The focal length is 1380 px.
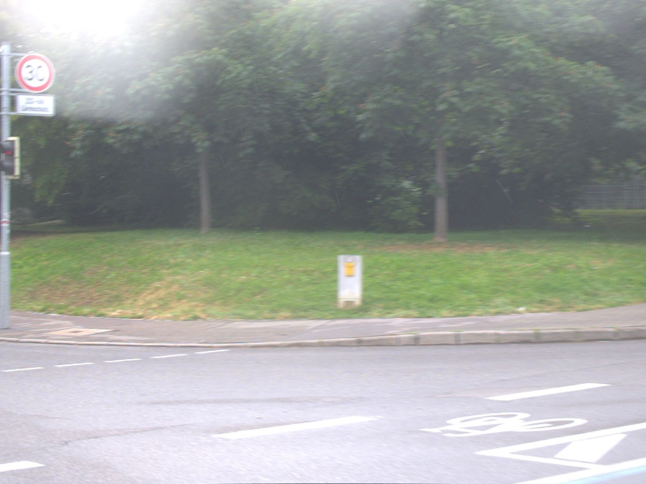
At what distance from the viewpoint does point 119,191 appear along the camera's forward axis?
41295mm

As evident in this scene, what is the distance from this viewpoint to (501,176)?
34.2 metres

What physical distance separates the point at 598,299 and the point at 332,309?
4.23 metres

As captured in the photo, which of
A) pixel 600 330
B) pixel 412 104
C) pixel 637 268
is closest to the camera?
pixel 600 330

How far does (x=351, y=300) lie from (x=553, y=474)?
523 inches

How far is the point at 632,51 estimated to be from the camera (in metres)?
28.9

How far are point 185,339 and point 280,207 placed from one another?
1420 cm

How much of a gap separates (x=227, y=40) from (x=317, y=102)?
2.66 meters

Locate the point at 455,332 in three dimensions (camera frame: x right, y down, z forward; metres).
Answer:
(1.77, 1.21, 18.57)

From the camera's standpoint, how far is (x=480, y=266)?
77.6ft

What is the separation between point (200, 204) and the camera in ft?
126

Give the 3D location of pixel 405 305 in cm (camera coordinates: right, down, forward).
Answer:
(131, 100, 2177)

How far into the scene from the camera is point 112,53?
94.8ft

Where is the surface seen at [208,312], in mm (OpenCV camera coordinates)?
(-1880, 1152, 22699)

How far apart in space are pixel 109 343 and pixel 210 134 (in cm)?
1038

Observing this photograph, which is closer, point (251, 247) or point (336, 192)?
point (251, 247)

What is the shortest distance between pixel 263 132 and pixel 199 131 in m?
1.77

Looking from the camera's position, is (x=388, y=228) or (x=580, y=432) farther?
(x=388, y=228)

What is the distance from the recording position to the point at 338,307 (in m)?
22.0

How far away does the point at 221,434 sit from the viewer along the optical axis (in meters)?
10.7

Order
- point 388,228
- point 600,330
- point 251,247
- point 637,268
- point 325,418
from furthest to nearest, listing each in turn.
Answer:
point 388,228, point 251,247, point 637,268, point 600,330, point 325,418

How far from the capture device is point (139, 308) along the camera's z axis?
77.3 ft

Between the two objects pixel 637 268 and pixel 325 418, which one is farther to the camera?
pixel 637 268
